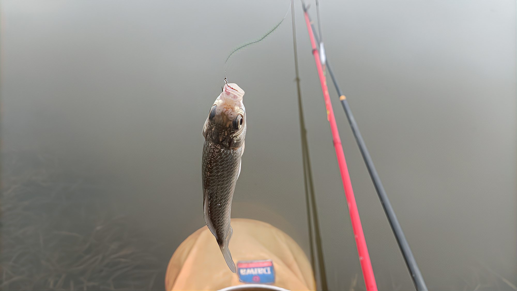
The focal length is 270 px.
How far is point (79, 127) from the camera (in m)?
0.511
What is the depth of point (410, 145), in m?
0.500
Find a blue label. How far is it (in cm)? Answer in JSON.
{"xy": [256, 271], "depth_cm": 35.5}
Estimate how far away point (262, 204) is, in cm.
46.1
